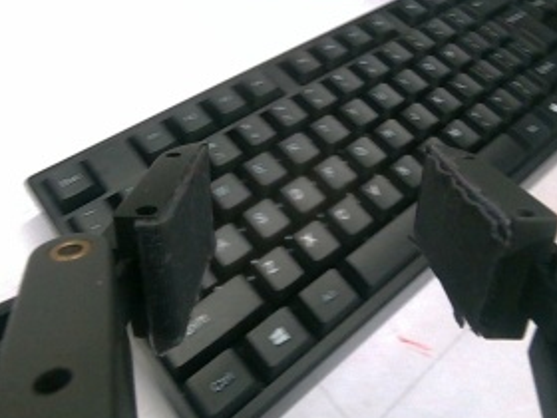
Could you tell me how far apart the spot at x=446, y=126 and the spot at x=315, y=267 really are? About 10.6 centimetres
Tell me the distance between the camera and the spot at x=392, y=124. About 20.2 centimetres
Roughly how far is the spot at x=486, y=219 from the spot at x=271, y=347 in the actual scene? About 8.8 centimetres
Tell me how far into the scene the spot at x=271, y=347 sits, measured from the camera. About 14.6 centimetres
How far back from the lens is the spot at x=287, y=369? About 14.6 centimetres
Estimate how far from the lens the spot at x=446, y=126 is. About 21.3 centimetres
